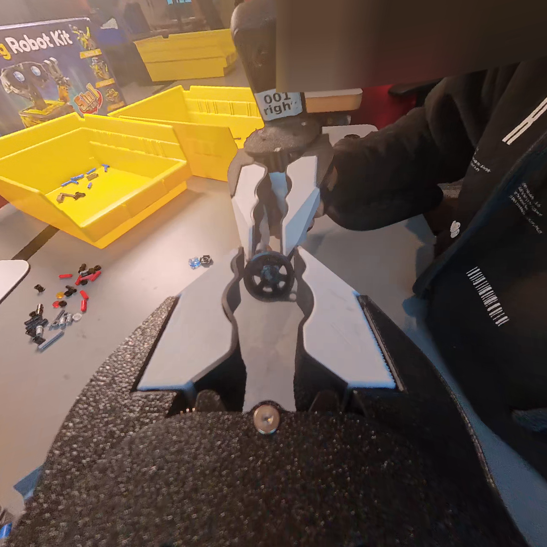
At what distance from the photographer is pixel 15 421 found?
0.663 ft

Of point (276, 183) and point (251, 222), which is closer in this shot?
point (251, 222)

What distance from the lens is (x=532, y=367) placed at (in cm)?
14.5

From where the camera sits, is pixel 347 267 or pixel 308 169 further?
pixel 347 267

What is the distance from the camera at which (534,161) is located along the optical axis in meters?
0.151

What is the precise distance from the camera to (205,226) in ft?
1.189

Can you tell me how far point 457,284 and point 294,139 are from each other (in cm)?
19.4

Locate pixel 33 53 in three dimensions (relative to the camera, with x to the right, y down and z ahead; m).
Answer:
(-0.427, -0.392, 0.408)

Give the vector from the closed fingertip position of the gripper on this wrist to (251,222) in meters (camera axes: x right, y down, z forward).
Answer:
(-0.016, -0.023, 0.016)

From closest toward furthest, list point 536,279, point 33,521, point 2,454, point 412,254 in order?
point 33,521 < point 536,279 < point 2,454 < point 412,254

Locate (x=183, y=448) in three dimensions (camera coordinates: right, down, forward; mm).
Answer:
(-18, 36, 47)

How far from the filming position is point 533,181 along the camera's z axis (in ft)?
0.509

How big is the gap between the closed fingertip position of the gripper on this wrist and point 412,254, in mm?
226

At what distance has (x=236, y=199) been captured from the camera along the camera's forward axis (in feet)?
0.614

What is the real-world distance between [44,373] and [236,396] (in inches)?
7.75

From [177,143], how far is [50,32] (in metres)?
0.331

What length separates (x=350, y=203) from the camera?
327 millimetres

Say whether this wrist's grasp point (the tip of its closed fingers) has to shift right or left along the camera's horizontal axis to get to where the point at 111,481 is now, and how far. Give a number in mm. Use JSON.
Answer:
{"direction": "left", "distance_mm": 30}

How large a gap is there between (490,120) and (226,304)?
0.281 metres

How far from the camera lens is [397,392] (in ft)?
0.203

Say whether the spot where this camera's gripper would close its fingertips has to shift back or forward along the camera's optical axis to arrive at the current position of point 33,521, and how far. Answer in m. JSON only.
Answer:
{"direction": "back", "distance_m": 0.111}

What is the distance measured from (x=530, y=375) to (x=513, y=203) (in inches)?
4.60

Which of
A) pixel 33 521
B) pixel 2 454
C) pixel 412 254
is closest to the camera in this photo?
pixel 33 521

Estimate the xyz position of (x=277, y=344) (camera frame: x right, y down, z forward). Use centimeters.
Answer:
(0.4, 7.1, 23.0)

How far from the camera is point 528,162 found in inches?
6.00

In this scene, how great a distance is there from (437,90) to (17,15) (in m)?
0.704

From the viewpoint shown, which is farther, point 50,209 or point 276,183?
point 50,209
